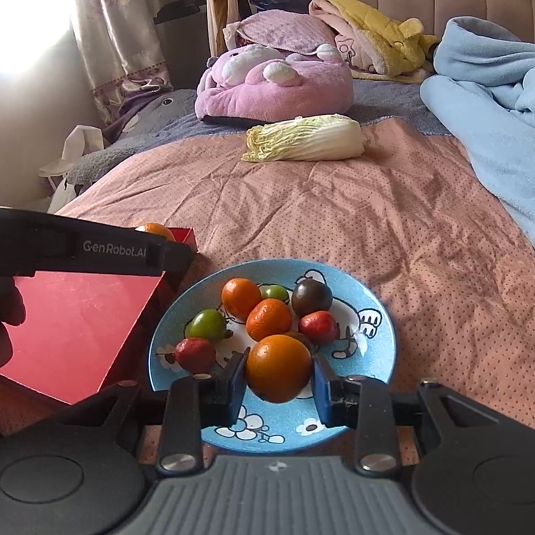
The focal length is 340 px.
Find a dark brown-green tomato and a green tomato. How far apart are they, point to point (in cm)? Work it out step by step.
Dark brown-green tomato: at (311, 296), depth ≈ 29.6 cm
Green tomato: at (208, 324), depth ≈ 28.8 cm
Offset across the image ≈ 9.3 cm
Depth offset = 29.6 − 28.8 = 0.8 cm
Total distance = √(offset across the image² + depth offset²) = √(9.3² + 0.8²) = 9.3 cm
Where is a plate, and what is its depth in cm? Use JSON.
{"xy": [291, 426], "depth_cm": 23.3}
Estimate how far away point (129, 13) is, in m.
1.072
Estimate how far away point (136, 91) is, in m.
1.296
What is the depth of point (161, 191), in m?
0.516
